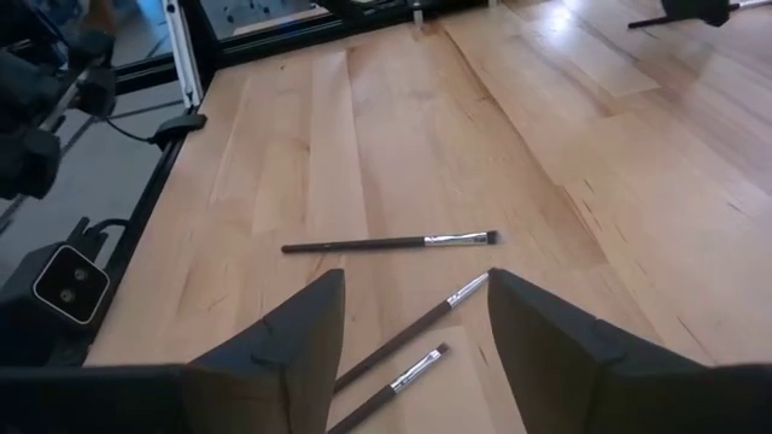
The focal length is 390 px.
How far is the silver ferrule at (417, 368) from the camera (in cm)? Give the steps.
Physical size ≈ 3.1 cm
Endpoints: (393, 388), (439, 352)
Size in pixels = sqrt((439 - 393)^2 + (388 - 352)^2) = 58 px
Distance from the camera = focal length * physical size / size in pixels = 390 * 3.1 / 58 = 20.8 cm
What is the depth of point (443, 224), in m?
0.274
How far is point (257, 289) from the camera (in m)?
0.265
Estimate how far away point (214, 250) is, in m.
0.301
